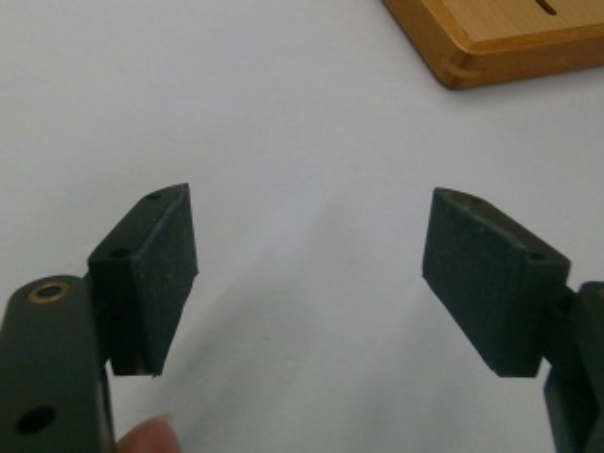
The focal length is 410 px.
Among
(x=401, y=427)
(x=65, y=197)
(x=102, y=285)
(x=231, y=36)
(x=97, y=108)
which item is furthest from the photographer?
(x=231, y=36)

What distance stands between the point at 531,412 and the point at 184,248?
0.368ft

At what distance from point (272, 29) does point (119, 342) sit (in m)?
0.178

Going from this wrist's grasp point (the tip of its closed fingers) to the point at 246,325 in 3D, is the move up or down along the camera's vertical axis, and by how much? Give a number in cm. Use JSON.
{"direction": "down", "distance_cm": 3.6}

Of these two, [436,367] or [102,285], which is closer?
[102,285]

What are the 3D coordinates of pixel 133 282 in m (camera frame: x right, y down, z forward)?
(-0.030, 0.010, 0.071)

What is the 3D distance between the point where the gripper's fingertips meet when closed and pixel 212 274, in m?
0.045

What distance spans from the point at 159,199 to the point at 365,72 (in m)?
0.138

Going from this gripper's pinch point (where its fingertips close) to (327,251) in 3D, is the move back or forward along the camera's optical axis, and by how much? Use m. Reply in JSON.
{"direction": "forward", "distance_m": 0.037}

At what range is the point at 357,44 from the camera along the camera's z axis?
8.11 inches

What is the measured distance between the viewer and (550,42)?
7.29 inches

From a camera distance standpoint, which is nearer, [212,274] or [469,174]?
[212,274]

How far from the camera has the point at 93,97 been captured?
0.556 feet

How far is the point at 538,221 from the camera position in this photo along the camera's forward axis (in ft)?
0.532

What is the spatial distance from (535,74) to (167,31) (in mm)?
180

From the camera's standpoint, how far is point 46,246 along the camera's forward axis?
133mm

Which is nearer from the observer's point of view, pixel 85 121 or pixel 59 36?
pixel 85 121

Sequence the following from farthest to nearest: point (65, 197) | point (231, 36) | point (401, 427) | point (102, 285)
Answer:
point (231, 36), point (65, 197), point (401, 427), point (102, 285)

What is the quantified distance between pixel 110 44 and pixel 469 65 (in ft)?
0.536

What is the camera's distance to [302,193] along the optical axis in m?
0.156

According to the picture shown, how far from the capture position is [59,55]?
0.180 metres

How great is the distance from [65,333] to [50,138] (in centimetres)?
12.6

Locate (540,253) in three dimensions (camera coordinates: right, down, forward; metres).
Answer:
(0.043, 0.005, 0.075)

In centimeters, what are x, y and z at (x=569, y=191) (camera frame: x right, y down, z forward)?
(10.9, -1.4, 17.2)

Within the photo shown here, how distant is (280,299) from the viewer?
13.4 cm

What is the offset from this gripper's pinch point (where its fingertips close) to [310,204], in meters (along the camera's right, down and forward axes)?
(0.003, -0.004, 0.046)

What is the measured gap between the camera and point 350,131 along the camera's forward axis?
0.176m
